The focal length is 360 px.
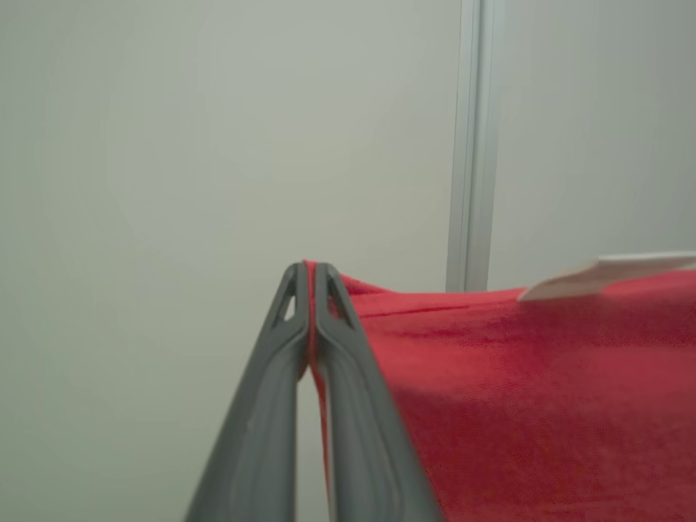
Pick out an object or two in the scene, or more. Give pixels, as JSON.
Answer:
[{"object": "garment", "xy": [567, 377]}]

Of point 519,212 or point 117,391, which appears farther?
point 519,212

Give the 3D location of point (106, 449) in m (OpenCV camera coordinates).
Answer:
(-0.355, 0.278, 0.500)

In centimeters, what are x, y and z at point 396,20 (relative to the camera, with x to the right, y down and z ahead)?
(7.4, -36.6, 53.5)

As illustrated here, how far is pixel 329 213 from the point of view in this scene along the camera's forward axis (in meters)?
0.536

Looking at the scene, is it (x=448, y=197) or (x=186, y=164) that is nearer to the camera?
(x=186, y=164)

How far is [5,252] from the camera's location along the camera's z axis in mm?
470

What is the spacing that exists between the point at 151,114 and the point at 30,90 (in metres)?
0.180

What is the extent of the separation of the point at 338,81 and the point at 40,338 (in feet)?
1.905

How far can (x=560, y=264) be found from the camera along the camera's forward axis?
58.2 cm

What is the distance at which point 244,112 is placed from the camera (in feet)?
1.680

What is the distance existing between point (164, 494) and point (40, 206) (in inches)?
18.15

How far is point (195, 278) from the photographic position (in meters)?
0.510

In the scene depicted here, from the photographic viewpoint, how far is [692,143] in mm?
573

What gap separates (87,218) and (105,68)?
22.1cm

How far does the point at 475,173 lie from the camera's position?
0.564 m

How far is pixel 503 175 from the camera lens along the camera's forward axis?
57.1 cm
